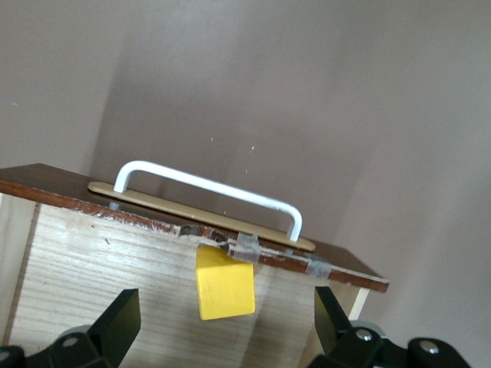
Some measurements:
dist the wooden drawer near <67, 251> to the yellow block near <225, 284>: 15.4 cm
